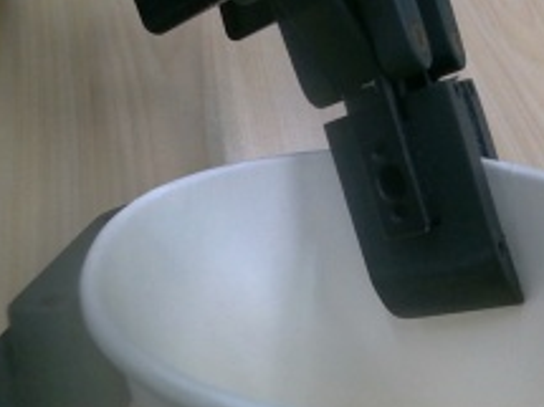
Q1. From this vantage point, how far off is the spot at pixel (375, 115)?
A: 2.3 in
B: 3.8 in
A1. B: 3.8 in

Q2. From this vantage point, how far off is the spot at pixel (112, 178)?
A: 7.0 in
B: 10.0 in
C: 14.3 in
A2. A: 7.0 in

Q3. From this vantage point, how far off is the spot at pixel (36, 400)?
A: 2.6 in
B: 3.7 in
C: 5.4 in
D: 1.8 in
A3. A: 2.6 in

Q4. From this vantage point, how far off is the spot at pixel (196, 87)?
A: 4.9 in
B: 1.8 in
C: 3.0 in
D: 8.1 in
A4. D: 8.1 in

Q5. From this vantage point, how far off is the spot at pixel (294, 183)?
A: 6.9 in
B: 13.3 in
C: 25.7 in
D: 3.6 in
A5. D: 3.6 in

Q6. From this vantage point, how far off is the spot at pixel (370, 218)?
A: 3.2 in
B: 2.3 in
A6. A: 3.2 in

Q7. What's the z-distance of the spot at pixel (421, 157) from the camera?
A: 3.1 in
B: 0.5 in
C: 0.9 in
D: 1.7 in
A7. A: 3.1 in

Q8. How distant is the spot at pixel (294, 183) from the spot at pixel (112, 178)?
A: 11.9 in
B: 7.0 in
C: 4.1 in
A8. C: 4.1 in

